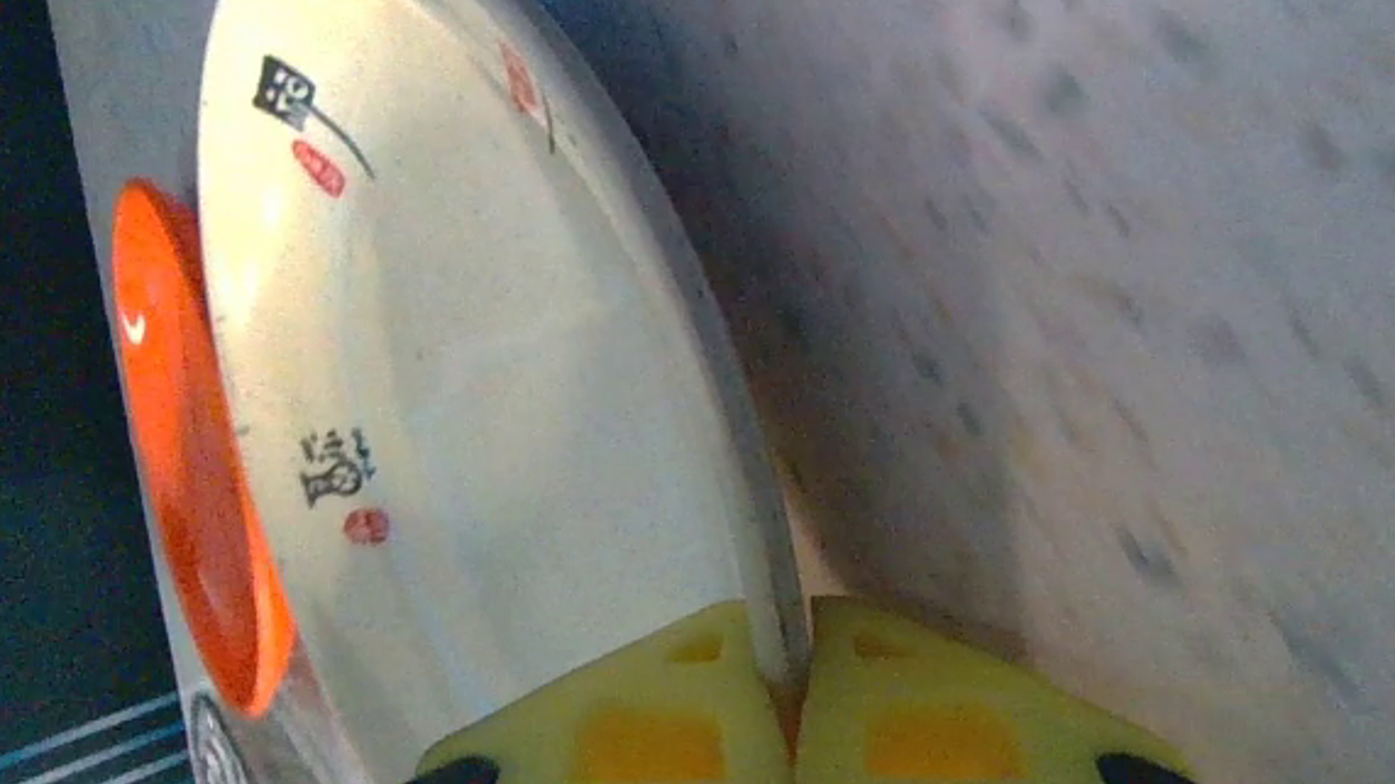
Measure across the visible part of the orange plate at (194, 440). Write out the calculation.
Actual size ~ 14.5 cm
Edges: (129, 185), (258, 714)
Size in the image = sqrt((258 - 129)**2 + (714 - 185)**2) = 545 px
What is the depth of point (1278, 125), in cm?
6.0
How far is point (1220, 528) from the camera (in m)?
0.066
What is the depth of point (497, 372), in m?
0.141
